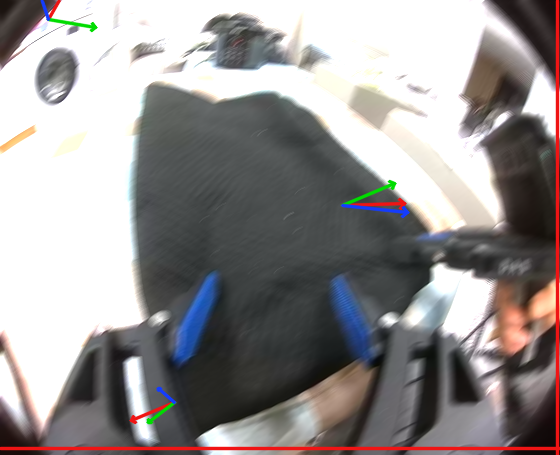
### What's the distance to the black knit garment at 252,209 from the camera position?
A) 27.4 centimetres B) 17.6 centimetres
B) 17.6 centimetres

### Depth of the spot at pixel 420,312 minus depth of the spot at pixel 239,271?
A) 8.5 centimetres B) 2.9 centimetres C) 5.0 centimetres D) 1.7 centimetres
B) 2.9 centimetres

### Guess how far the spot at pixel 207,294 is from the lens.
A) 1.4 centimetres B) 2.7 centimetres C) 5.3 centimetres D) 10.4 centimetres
D) 10.4 centimetres

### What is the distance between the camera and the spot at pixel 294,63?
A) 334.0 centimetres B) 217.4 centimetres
B) 217.4 centimetres

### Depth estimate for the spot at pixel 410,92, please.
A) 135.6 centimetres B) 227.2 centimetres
A) 135.6 centimetres

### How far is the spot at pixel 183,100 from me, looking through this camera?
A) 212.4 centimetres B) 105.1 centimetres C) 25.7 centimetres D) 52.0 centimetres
C) 25.7 centimetres

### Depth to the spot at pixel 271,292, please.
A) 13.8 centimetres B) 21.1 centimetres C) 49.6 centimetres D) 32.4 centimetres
A) 13.8 centimetres

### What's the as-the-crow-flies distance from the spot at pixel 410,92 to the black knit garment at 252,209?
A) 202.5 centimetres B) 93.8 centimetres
A) 202.5 centimetres

